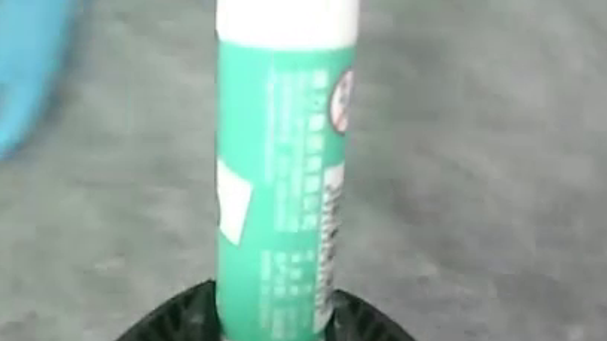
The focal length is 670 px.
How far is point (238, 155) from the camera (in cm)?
11.0
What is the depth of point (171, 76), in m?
0.174
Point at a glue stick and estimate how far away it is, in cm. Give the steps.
Location: (275, 130)
Endpoints: (216, 135), (344, 140)
Size in pixels = √((344 − 216)² + (140 − 135)²) = 128 px
Physical size ≈ 2.1 cm
Distance from the camera = focal length × physical size ÷ size in pixels = 670 × 2.1 ÷ 128 = 11.0 cm
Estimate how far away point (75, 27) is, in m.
0.170
